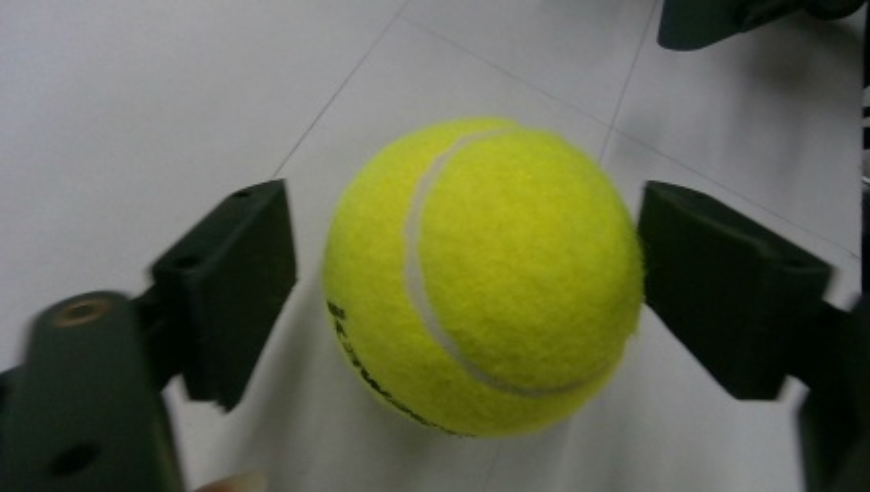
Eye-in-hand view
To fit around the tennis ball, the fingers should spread 5.3 cm.
